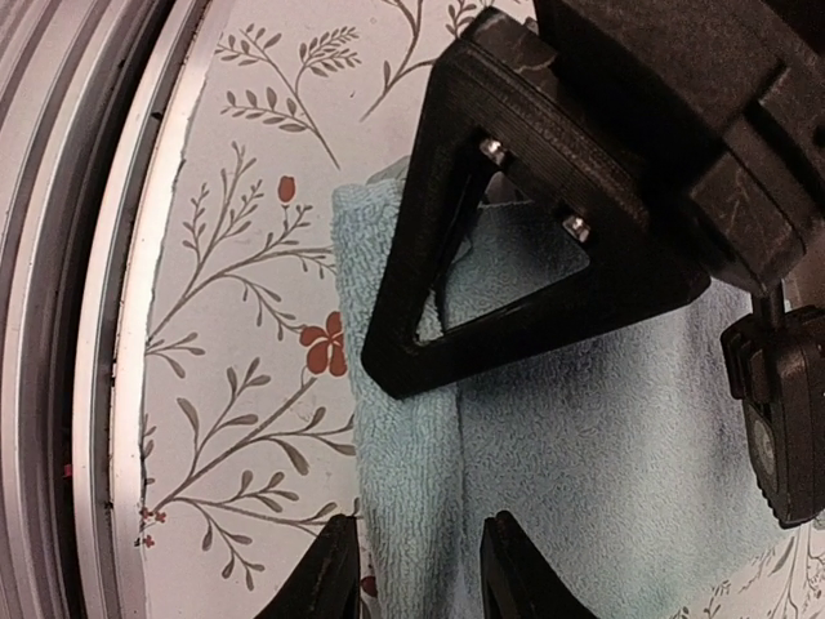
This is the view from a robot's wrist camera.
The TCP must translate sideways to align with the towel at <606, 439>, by 2.5 inches to the right.
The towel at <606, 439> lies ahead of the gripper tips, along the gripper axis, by 1.5 inches.
